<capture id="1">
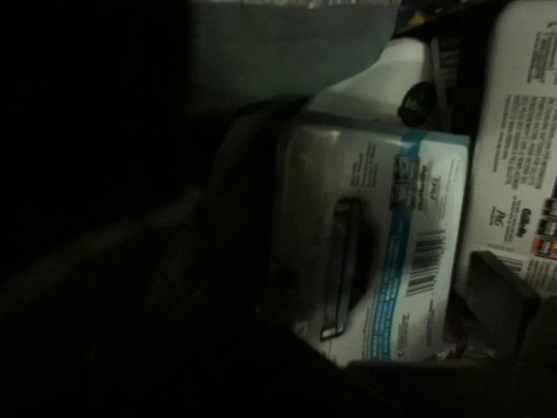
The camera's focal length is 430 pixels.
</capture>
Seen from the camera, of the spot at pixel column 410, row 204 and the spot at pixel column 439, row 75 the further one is the spot at pixel column 439, row 75.
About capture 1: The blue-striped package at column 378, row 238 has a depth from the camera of 16.3 centimetres.
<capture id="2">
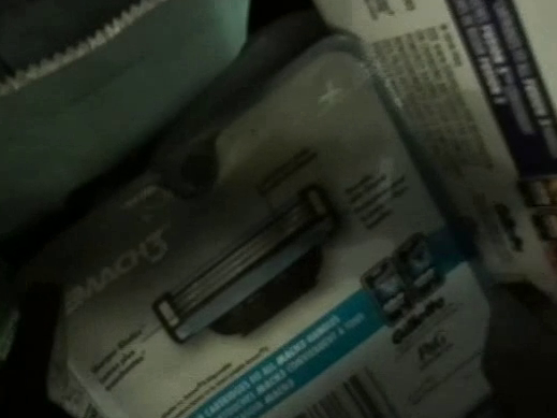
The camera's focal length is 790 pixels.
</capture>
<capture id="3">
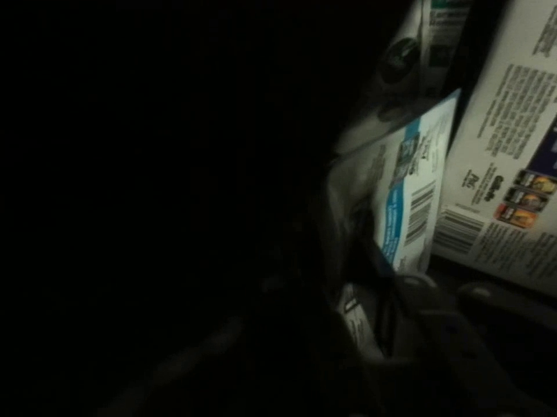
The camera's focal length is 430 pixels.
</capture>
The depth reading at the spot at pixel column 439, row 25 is 20.1 centimetres.
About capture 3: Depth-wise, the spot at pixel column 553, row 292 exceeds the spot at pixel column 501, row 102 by 4.1 centimetres.
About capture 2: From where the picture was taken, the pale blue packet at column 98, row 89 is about 16.5 centimetres away.
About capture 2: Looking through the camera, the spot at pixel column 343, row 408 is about 21.1 centimetres away.
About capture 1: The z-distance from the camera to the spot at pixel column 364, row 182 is 15.2 centimetres.
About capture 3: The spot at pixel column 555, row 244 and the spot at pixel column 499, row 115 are 6.9 centimetres apart.
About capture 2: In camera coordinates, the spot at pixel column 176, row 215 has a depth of 18.1 centimetres.
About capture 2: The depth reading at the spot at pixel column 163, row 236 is 18.1 centimetres.
